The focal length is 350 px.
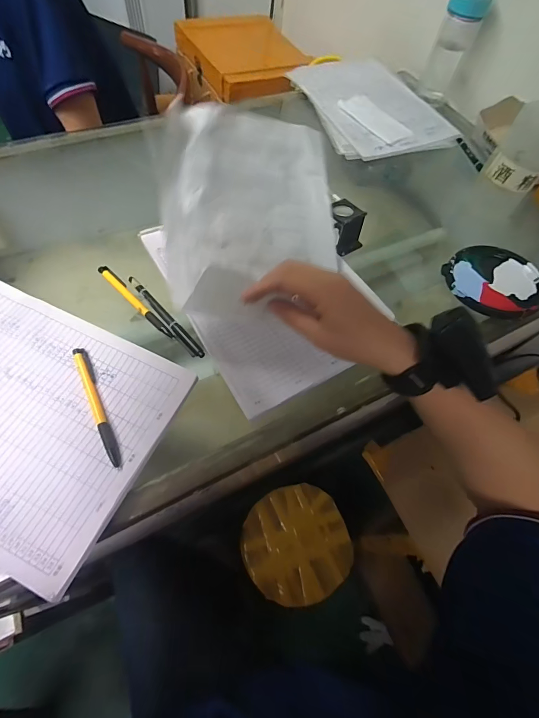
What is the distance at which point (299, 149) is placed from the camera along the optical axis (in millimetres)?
414

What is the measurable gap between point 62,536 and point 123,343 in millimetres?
187

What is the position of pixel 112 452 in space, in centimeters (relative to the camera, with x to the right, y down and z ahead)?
(-14.6, 8.7, 32.2)

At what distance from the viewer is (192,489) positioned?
1.106 feet

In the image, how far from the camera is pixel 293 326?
0.31m

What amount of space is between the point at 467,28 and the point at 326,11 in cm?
53.5

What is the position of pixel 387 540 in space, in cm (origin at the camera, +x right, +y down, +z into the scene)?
(22.3, 34.2, 65.3)

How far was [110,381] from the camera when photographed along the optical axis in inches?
14.06

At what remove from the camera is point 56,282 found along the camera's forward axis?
2.143 feet

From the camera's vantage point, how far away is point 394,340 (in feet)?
0.96

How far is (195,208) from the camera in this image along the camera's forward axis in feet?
1.20

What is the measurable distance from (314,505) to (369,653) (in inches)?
21.08

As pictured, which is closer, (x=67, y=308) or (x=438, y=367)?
(x=438, y=367)

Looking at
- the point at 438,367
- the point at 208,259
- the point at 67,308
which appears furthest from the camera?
the point at 67,308

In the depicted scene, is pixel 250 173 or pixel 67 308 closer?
pixel 250 173

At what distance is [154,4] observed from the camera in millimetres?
1324

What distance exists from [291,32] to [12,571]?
1.42 metres

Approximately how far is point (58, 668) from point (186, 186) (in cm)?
112.8

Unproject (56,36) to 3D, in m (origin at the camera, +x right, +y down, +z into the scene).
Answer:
(-0.353, -0.533, 0.572)

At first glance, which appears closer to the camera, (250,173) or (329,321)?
(329,321)

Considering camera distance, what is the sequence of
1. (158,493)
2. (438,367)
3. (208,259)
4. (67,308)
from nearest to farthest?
(438,367)
(158,493)
(208,259)
(67,308)

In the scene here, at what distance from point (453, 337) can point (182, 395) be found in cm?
25.1

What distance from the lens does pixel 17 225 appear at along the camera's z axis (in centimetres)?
61.0
